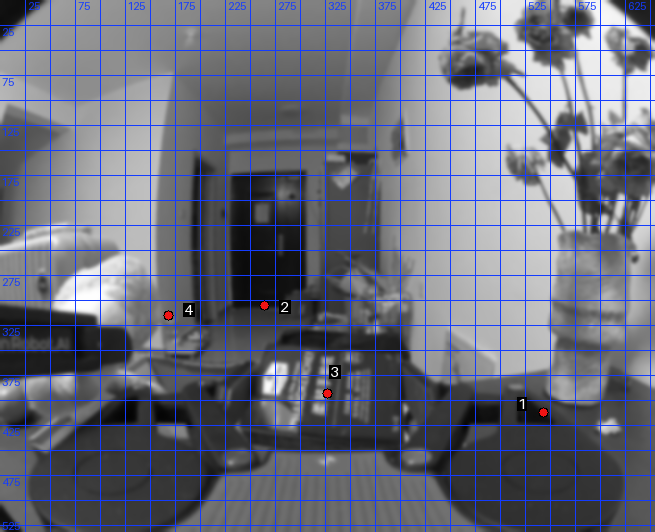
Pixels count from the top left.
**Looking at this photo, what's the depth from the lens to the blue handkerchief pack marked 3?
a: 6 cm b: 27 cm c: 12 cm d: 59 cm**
c

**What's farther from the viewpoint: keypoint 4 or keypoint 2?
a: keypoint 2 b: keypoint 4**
a

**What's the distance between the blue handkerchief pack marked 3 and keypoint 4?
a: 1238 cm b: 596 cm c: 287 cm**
c

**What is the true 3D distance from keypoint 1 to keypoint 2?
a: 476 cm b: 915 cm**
a

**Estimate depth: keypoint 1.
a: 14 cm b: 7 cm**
b

